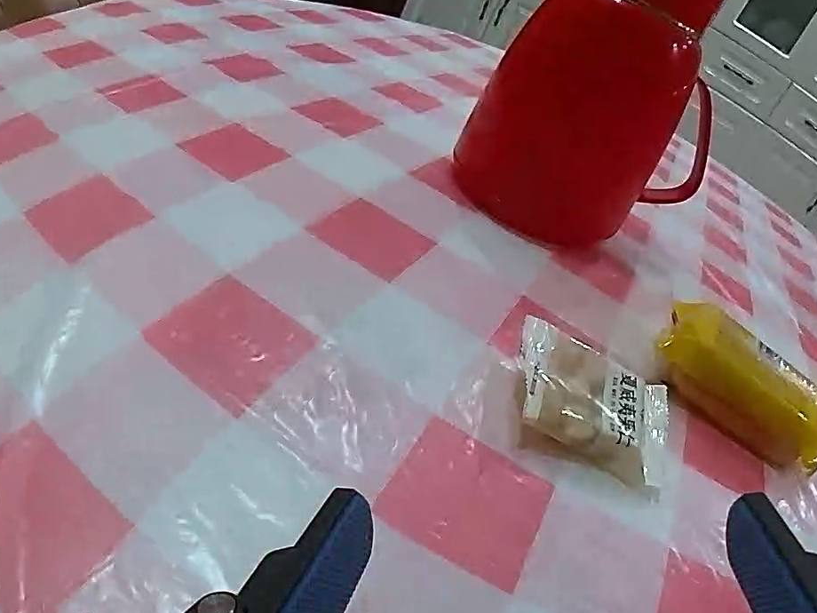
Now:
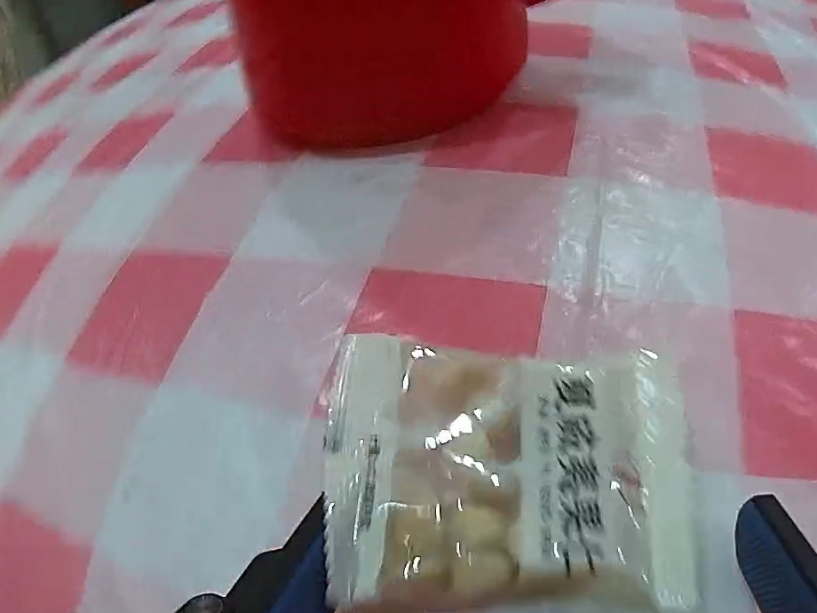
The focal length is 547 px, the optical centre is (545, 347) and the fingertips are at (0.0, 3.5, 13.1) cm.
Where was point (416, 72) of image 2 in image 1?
[572, 206]
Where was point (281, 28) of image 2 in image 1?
[513, 130]
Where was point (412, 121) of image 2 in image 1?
[550, 230]
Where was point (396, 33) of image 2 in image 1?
[577, 180]
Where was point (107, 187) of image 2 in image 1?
[327, 140]
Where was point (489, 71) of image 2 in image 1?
[603, 226]
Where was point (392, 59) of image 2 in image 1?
[566, 192]
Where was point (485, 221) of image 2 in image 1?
[579, 304]
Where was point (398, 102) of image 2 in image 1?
[552, 216]
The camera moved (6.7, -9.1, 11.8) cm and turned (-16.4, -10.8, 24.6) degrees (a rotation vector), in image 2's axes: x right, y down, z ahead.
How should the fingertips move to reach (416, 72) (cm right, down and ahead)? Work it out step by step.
In image 1: (572, 206)
Lens distortion: too large to triangulate
Estimated depth ≈ 18.8 cm
Right of the camera ≈ -5.0 cm
Down from the camera ≈ -10.6 cm
From the fingertips = (right, down, depth) − fingertips = (-5.0, -10.6, 18.8) − (0.0, 3.5, 13.1) = (-5.0, -14.1, 5.7) cm
Between the fingers? no
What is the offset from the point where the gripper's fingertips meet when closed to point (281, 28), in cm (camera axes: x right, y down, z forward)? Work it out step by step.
In image 1: (513, 130)
Lens distortion: too large to triangulate
Estimated depth ≈ 16.5 cm
Right of the camera ≈ -10.1 cm
Down from the camera ≈ -12.2 cm
From the fingertips = (right, down, depth) − fingertips = (-10.1, -12.2, 16.5) − (0.0, 3.5, 13.1) = (-10.1, -15.7, 3.4) cm
Between the fingers? no
